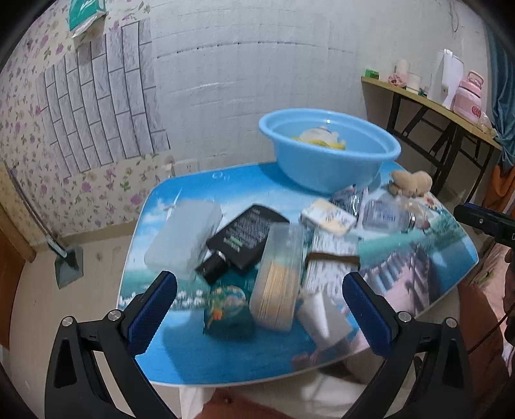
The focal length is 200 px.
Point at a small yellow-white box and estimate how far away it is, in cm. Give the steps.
Position in the image: (328, 216)
Opposite edges: (306, 207), (349, 231)
Size in the image = sqrt((349 - 306)^2 + (231 - 207)^2) = 49 px
True size ≈ 6.2 cm
Depth = focal length * true size / size in the image = 200 * 6.2 / 49 = 25.3 cm
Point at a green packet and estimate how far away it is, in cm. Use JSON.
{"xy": [230, 309], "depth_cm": 16.5}
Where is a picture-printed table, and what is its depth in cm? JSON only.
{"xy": [415, 258], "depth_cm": 20.5}
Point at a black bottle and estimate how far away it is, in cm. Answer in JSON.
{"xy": [245, 237], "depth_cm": 21.9}
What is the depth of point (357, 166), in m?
0.238
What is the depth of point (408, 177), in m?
0.276
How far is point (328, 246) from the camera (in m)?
0.196
